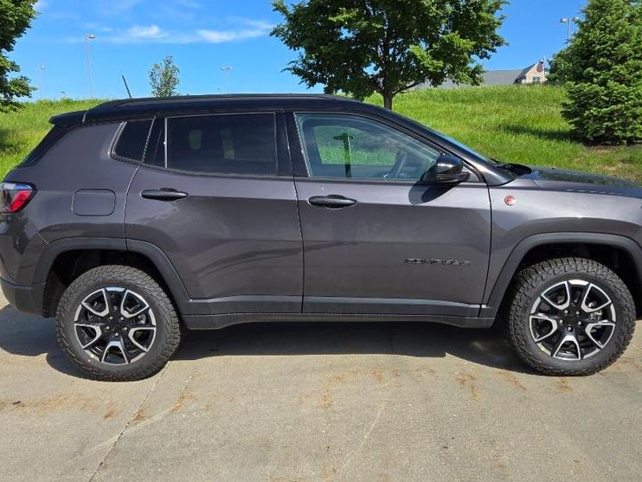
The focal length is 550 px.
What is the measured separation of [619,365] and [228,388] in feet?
8.71

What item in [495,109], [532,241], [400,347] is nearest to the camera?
[532,241]

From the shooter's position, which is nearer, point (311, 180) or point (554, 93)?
point (311, 180)

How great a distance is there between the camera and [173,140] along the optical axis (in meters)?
3.61

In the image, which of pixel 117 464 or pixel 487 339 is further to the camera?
pixel 487 339

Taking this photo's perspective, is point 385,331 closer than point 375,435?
No

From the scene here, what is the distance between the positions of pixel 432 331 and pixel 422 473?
1.89m

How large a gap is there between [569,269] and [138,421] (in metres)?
2.75

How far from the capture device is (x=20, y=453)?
9.60 ft

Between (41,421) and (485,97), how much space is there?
1182 inches

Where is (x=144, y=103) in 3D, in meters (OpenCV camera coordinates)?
(-1.21, -0.95, 3.80)

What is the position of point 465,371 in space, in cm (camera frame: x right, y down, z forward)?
(98, 88, 369)

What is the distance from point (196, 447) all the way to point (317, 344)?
148 centimetres

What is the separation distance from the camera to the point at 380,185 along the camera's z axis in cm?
344

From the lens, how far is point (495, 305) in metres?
3.48

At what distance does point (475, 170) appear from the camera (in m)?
3.43

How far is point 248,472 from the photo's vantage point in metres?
2.69

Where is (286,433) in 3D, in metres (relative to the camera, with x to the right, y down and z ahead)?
(-0.18, 1.05, 3.01)

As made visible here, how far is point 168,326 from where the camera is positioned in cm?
360

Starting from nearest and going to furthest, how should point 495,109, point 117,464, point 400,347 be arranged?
point 117,464
point 400,347
point 495,109

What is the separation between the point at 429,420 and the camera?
3.11m

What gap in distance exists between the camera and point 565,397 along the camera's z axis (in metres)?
3.30

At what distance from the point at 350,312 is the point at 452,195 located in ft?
3.24
